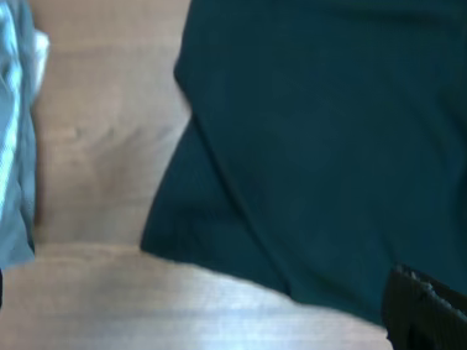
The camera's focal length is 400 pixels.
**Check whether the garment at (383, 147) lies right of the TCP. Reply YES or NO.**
YES

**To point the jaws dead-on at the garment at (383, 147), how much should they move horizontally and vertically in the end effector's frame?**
8.1 inches right, 5.1 inches down

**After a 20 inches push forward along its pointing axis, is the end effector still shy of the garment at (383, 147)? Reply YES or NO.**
NO

